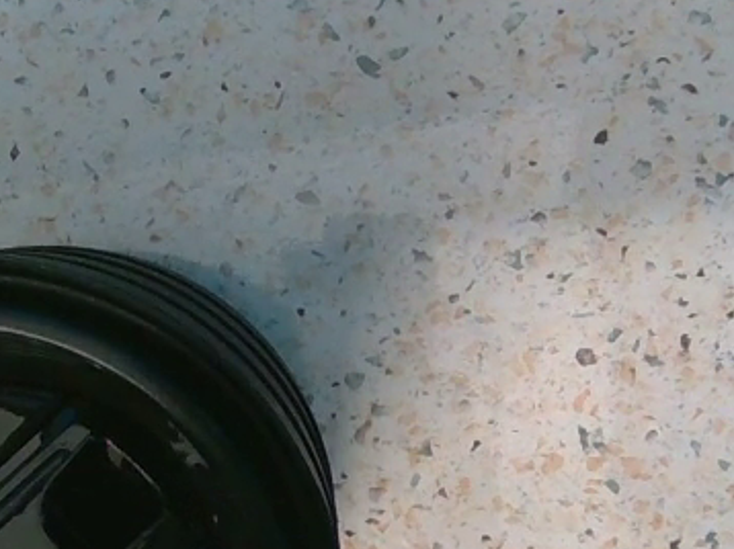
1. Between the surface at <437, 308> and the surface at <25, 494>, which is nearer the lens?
surface at <25, 494>
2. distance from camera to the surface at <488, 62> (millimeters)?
150
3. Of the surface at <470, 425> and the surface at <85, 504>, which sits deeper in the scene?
surface at <470, 425>
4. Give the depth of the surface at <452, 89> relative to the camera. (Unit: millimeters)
150
